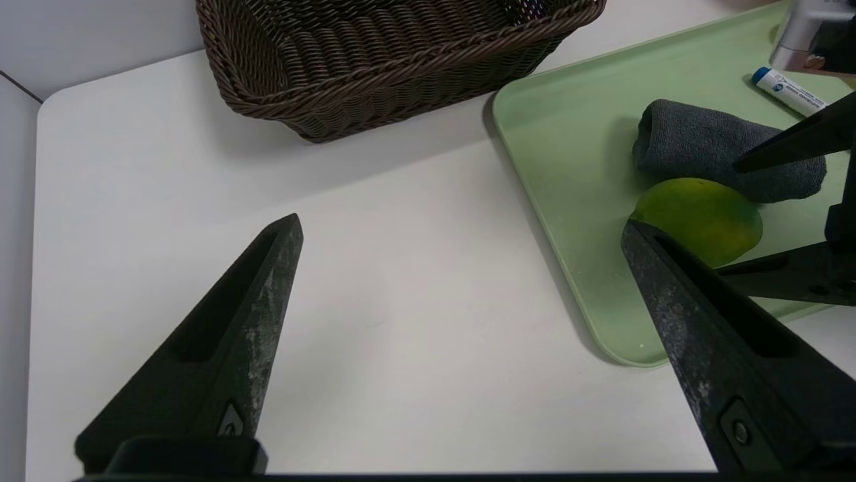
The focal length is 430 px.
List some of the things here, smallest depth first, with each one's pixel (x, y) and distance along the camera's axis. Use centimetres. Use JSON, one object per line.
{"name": "green mango", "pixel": [712, 220], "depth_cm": 28.2}
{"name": "dark gray towel", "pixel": [675, 139], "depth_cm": 32.7}
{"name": "white marker", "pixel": [771, 82], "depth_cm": 37.5}
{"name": "green tray", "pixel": [569, 133], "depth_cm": 38.7}
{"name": "brown wicker basket", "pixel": [326, 70], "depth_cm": 41.7}

